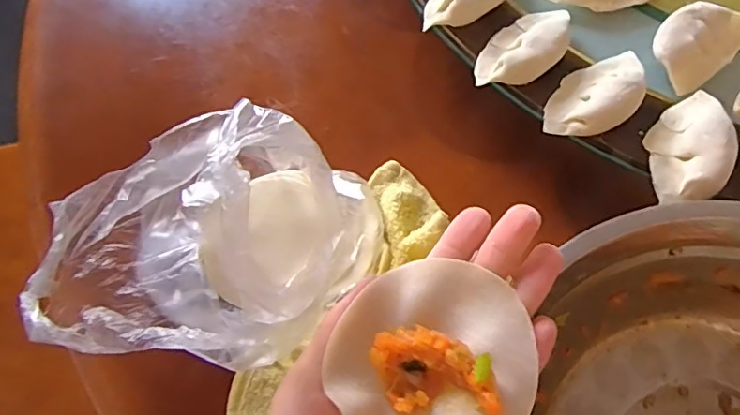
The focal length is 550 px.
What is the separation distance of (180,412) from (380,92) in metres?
0.230

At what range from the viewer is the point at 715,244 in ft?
0.846

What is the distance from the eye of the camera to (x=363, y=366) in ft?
0.680

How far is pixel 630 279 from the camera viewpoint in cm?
27.3

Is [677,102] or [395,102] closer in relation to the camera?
[677,102]

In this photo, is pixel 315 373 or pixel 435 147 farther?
pixel 435 147

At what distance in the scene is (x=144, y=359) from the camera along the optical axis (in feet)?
1.075

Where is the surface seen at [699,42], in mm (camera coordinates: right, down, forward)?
(185, -93, 294)

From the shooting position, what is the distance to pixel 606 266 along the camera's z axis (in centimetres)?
25.9

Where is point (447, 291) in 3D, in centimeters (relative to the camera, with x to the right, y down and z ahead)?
(3.0, 3.2, 20.9)

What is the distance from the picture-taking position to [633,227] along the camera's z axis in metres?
0.252

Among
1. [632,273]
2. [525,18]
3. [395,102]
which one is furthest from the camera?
[395,102]

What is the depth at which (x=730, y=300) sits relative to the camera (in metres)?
0.280

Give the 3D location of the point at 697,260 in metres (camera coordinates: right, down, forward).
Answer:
(0.166, 0.027, 0.267)

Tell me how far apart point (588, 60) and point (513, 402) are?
0.214m

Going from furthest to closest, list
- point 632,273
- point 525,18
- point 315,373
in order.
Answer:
1. point 525,18
2. point 632,273
3. point 315,373

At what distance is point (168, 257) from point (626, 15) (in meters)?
0.312

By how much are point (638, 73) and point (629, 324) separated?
0.138 metres

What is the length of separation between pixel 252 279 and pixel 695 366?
24.0cm

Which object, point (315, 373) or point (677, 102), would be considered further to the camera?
point (677, 102)

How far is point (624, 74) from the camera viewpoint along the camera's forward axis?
0.958 ft

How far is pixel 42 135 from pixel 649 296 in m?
0.404

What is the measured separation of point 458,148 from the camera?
0.356 m
